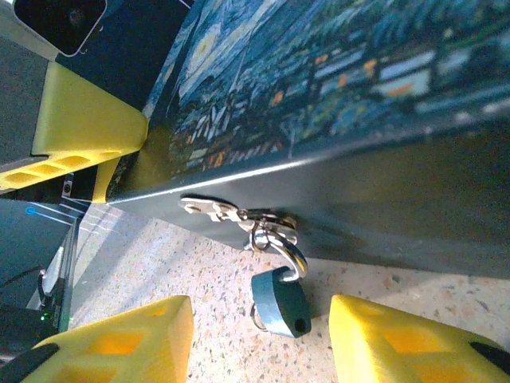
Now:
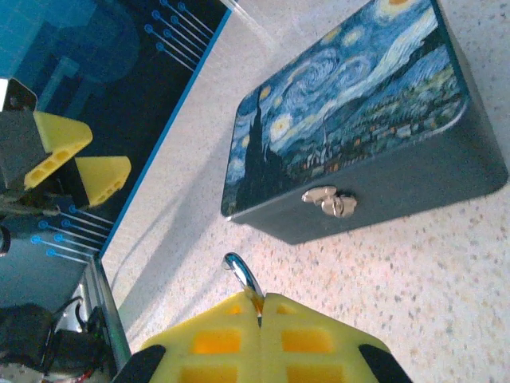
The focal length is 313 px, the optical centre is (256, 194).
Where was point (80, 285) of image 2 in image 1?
[61, 247]
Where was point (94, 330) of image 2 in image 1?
[49, 307]
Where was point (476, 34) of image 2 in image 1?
out of view
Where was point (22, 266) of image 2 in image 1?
[0, 223]
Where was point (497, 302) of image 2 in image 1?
out of view
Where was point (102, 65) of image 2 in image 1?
out of view
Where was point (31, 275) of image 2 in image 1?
[10, 233]
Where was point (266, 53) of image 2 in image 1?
out of view
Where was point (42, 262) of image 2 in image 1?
[22, 221]
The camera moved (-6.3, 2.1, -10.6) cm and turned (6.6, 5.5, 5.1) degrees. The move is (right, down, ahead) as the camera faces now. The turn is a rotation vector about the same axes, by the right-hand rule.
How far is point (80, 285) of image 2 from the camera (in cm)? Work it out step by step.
Same point in image 1: (61, 247)
Lens distortion: small
Without the rotation = (61, 247) rotated by (-6.6, -5.5, -5.1) degrees = (17, 311)
Parallax in x = 17 − 80 = -63 px
Pixels from centre = 17 − 256 = -239 px
Depth = (focal length × move right − pixels from centre × move ahead) / parallax = (313 × (-6.3) − (-239) × (-10.6)) / (-63) = (-1971.9 − 2533.4) / (-63) = -4505.3 / (-63) = 71.5 cm
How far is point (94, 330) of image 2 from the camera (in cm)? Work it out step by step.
Same point in image 1: (49, 307)
Lens distortion: small
Without the rotation = (49, 307) rotated by (-6.6, -5.5, -5.1) degrees = (3, 382)
Parallax in x = 3 − 94 = -91 px
Pixels from centre = 3 − 256 = -253 px
Depth = (focal length × move right − pixels from centre × move ahead) / parallax = (313 × (-6.3) − (-253) × (-10.6)) / (-91) = (-1971.9 − 2681.8) / (-91) = -4653.7 / (-91) = 51.1 cm
